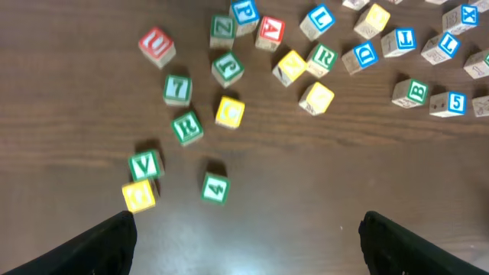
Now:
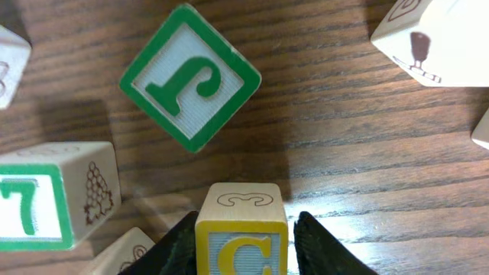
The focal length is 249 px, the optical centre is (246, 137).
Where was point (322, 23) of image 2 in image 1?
[259, 65]
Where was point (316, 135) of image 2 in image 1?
[255, 95]
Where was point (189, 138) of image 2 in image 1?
[226, 78]
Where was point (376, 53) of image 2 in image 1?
[273, 75]
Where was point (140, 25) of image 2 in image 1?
[210, 54]
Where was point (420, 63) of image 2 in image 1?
[281, 77]
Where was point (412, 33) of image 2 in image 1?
[277, 68]
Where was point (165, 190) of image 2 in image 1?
[205, 104]
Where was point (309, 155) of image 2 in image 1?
[252, 100]
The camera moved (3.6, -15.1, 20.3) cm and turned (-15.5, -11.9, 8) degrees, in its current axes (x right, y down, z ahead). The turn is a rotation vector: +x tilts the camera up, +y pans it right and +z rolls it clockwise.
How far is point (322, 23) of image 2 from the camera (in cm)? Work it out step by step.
In image 1: (259, 65)
Lens distortion: small
With the camera's turn undone = (259, 65) rotated by (15.5, 11.9, -8) degrees = (300, -26)
Parallax in y = -26 - 23 = -49 px
Pixels from centre = -26 - 137 = -163 px
Depth = (focal length × move down - pixels from centre × move ahead) / parallax = (249 × (-15.1) - (-163) × 20.3) / (-49) = (-3759.9 - (-3308.9)) / (-49) = -451 / (-49) = 9.2 cm
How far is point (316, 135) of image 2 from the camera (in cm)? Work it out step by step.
In image 1: (255, 95)
Lens distortion: small
With the camera's turn undone = (255, 95) rotated by (15.5, 11.9, -8) degrees = (299, 13)
Parallax in y = 13 - 135 = -122 px
Pixels from centre = 13 - 137 = -124 px
Depth = (focal length × move down - pixels from centre × move ahead) / parallax = (249 × (-15.1) - (-124) × 20.3) / (-122) = (-3759.9 - (-2517.2)) / (-122) = -1242.7 / (-122) = 10.2 cm
